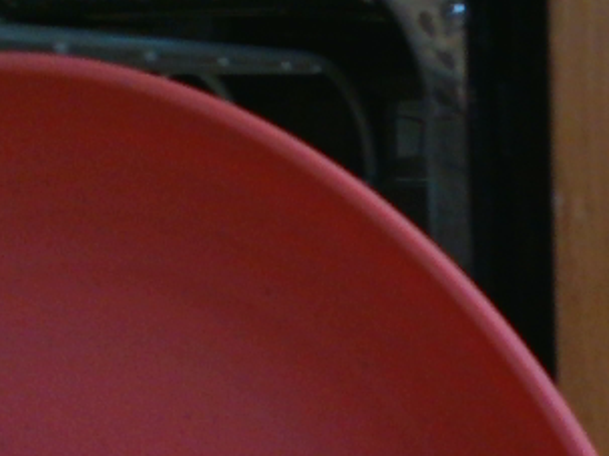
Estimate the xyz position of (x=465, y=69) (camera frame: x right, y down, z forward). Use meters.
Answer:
(0.045, -0.045, 0.344)

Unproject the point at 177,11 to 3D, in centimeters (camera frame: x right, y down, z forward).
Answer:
(-4.4, -7.5, 43.0)

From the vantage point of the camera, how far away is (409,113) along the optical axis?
394mm

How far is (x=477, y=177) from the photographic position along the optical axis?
1.133 feet

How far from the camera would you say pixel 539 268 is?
1.134 feet

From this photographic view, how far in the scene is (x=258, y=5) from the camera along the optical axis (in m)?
0.408

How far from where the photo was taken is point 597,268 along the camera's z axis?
30.6 centimetres

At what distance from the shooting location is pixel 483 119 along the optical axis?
345 mm

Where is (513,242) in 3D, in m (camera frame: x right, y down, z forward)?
(0.061, 0.004, 0.350)

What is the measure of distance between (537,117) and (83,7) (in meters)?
0.181

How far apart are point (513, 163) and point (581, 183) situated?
0.043 meters

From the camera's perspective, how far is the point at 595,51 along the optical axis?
298 millimetres

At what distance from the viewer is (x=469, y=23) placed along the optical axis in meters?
0.342

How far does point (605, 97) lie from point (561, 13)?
24 mm

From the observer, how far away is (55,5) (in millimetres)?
446
